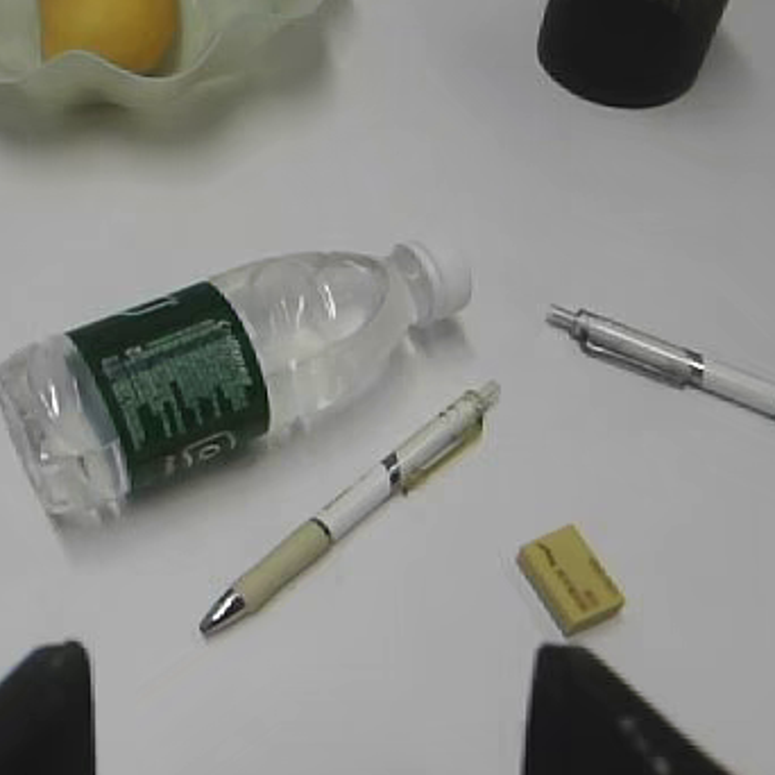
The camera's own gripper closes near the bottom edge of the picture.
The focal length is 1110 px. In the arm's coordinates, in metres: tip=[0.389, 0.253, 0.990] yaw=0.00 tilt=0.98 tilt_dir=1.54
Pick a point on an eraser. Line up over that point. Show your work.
Eraser: at (572, 581)
Where the gripper would land: below the image
Error right in the image ≈ 0.103 m
Error up in the image ≈ 0.130 m
Image right, in the arm's axes = (cos(yaw), sin(yaw)) = (cos(0.00), sin(0.00)) = (1.000, 0.000)
Image up, in the arm's axes = (-sin(yaw), cos(yaw)) = (0.000, 1.000)
Move = error right × image right + error up × image up = 0.103 × (1.000, 0.000) + 0.130 × (0.000, 1.000) = (0.103, 0.130) m
Target = tip + move = (0.389, 0.253) + (0.103, 0.130) = (0.492, 0.383) m
Length of the move = √(0.103² + 0.130²) = 0.166 m
Lined up to begin with (within 0.02 m)? 0.166 ≥ 0.02, so no
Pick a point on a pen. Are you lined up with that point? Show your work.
Pen: at (350, 508)
Where the gripper would land: below the image
Error right in the image ≈ 0.030 m
Error up in the image ≈ 0.158 m
Image right, in the arm's axes = (cos(yaw), sin(yaw)) = (cos(0.00), sin(0.00)) = (1.000, 0.000)
Image up, in the arm's axes = (-sin(yaw), cos(yaw)) = (0.000, 1.000)
Move = error right × image right + error up × image up = 0.030 × (1.000, 0.000) + 0.158 × (0.000, 1.000) = (0.030, 0.158) m
Target = tip + move = (0.389, 0.253) + (0.030, 0.158) = (0.419, 0.411) m
Length of the move = √(0.030² + 0.158²) = 0.161 m
Lined up (within 0.02 m)? 0.161 ≥ 0.02, so no
